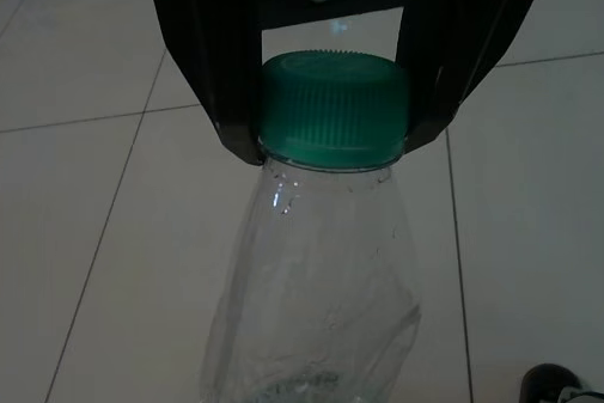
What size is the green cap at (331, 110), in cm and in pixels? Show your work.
Actual size ≈ 2.6 cm
Edge pixels: (262, 107), (406, 114)
Size in the image = sqrt((406 - 262)^2 + (114 - 107)^2) = 144 px
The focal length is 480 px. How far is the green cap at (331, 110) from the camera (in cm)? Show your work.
Depth = focal length * actual size / size in the image = 480 * 2.6 / 144 = 8.7 cm
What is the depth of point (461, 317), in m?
0.593
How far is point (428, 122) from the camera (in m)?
0.087
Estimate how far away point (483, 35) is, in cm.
7.0
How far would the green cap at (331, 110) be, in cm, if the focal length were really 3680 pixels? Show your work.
Depth = focal length * actual size / size in the image = 3680 * 2.6 / 144 = 66.4 cm
